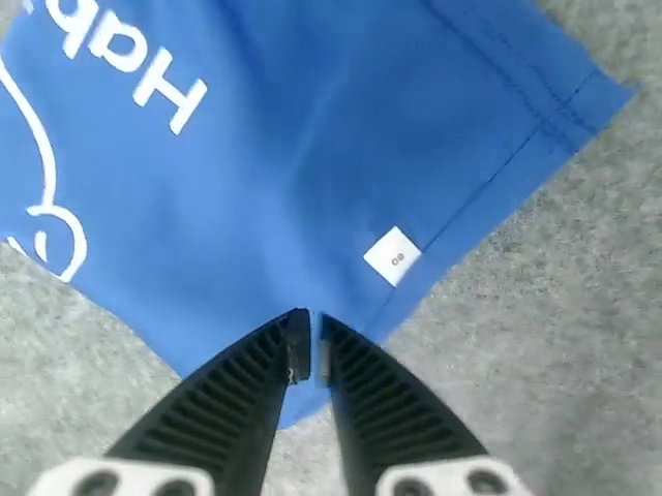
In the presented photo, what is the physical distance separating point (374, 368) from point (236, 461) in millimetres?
38

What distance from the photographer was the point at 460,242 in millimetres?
167

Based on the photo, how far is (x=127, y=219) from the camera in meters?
0.176

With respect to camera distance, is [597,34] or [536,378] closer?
[597,34]

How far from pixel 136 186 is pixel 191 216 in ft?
0.075

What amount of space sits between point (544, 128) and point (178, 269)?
14.0cm

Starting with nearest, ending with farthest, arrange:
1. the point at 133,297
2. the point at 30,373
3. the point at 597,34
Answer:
the point at 597,34 < the point at 133,297 < the point at 30,373

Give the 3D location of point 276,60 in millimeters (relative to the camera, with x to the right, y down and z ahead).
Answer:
(-21, -63, 155)

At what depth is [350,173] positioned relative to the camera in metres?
0.163

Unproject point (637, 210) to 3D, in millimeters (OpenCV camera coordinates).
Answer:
(99, -13, 155)

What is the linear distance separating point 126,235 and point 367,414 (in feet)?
0.415

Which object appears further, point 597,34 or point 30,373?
point 30,373

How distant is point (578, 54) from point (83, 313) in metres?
0.213

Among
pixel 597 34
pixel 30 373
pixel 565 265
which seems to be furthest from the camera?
pixel 30 373

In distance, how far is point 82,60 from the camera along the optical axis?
161 mm

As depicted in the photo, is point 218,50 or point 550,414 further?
point 550,414

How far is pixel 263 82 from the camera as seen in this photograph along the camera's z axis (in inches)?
6.17

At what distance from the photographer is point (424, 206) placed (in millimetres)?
163

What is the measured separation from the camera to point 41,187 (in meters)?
0.176

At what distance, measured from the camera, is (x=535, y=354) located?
0.573 ft

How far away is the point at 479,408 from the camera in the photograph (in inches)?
7.26

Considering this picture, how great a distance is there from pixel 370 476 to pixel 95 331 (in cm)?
16.8

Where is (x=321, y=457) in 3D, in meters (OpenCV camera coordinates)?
(-0.009, 0.092, 0.206)
